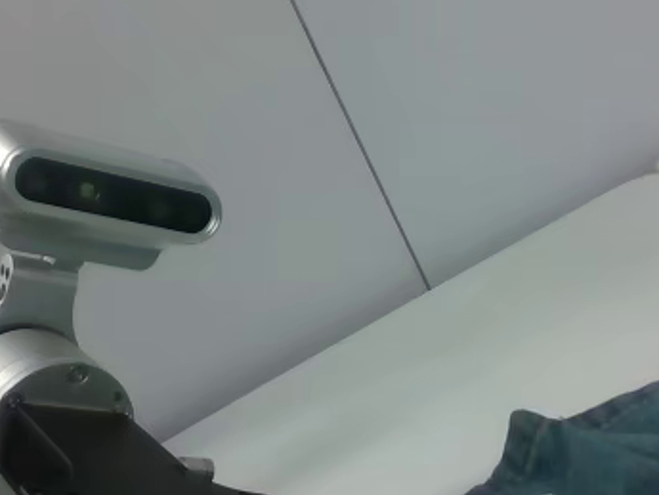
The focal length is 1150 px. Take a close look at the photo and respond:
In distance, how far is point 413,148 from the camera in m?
0.896

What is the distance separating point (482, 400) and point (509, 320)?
0.364ft

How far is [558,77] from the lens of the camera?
3.012 feet

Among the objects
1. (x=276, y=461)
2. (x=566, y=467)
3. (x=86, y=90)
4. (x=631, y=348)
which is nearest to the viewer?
(x=566, y=467)

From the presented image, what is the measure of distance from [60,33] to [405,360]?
1.082 feet

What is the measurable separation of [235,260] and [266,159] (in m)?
0.080

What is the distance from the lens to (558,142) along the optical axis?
92.9 centimetres

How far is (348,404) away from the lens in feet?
2.476

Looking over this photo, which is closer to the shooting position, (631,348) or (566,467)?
(566,467)

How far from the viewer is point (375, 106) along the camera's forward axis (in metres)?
0.881

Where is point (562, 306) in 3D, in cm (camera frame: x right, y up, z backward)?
(14.8, -3.8, -74.2)

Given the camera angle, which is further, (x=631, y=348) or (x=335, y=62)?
(x=335, y=62)

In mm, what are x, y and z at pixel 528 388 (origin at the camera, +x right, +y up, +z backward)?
(110, -79, -649)

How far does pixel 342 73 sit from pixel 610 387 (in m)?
0.359

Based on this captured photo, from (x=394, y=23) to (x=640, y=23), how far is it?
20.5 centimetres

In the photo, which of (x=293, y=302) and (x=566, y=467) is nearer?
(x=566, y=467)

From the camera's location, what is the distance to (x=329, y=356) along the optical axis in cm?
86.4

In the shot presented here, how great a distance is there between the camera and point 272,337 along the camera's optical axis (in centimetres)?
89.2

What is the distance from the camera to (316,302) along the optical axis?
2.941 feet

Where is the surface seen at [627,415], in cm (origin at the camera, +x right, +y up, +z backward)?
(14.3, -8.1, -56.6)

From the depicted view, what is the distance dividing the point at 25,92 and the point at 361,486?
374 millimetres

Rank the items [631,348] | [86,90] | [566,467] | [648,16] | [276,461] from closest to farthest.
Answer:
1. [566,467]
2. [631,348]
3. [276,461]
4. [86,90]
5. [648,16]

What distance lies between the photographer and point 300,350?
2.952 ft
